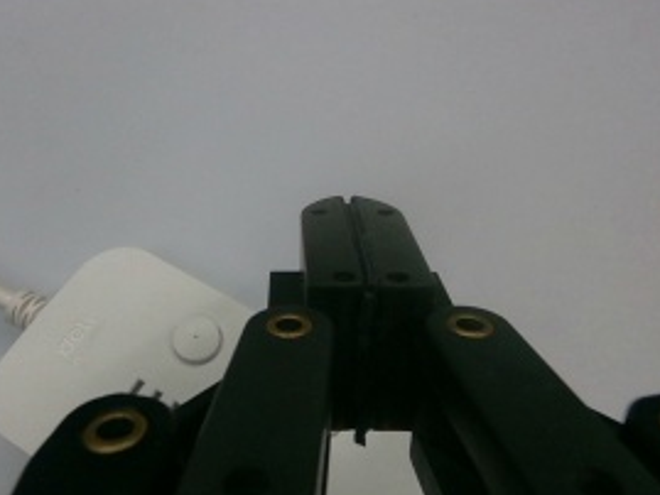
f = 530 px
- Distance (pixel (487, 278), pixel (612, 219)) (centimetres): 6.5
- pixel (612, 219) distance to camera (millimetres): 230
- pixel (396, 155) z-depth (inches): 9.5
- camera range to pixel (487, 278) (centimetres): 21.2
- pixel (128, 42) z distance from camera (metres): 0.270
